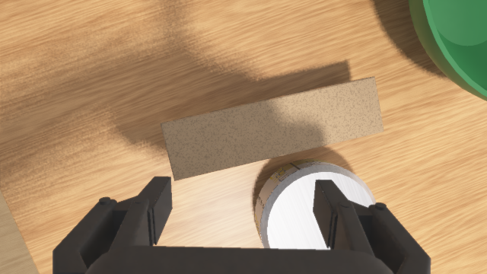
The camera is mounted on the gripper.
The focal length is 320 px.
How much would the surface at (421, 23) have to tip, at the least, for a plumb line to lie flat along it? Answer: roughly 13°
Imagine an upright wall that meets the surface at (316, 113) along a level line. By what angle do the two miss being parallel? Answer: roughly 90°
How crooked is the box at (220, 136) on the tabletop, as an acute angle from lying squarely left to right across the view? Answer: roughly 12°
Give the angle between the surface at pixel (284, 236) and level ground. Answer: roughly 0°
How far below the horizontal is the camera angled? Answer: roughly 82°
